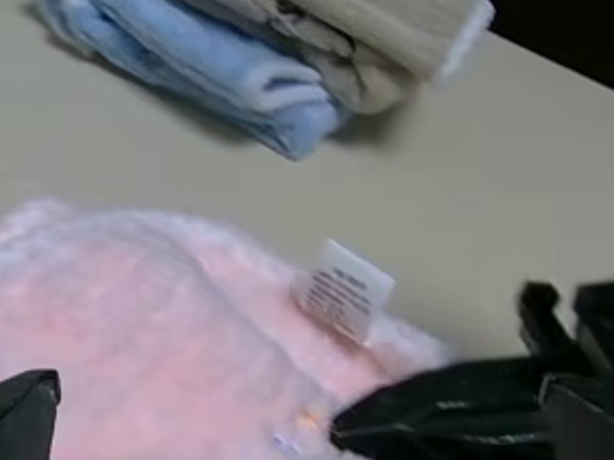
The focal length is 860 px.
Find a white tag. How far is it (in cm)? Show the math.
Location: (342, 295)
Opposite edges: (312, 271), (378, 314)
Span in pixels = √((378 − 312)² + (314 − 271)²) = 79 px
Physical span ≈ 2.5 cm
Depth = focal length × physical span ÷ span in pixels = 860 × 2.5 ÷ 79 = 27.2 cm
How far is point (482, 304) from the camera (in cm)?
37.0
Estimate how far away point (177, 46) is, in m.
0.395
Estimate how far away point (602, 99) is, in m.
0.581
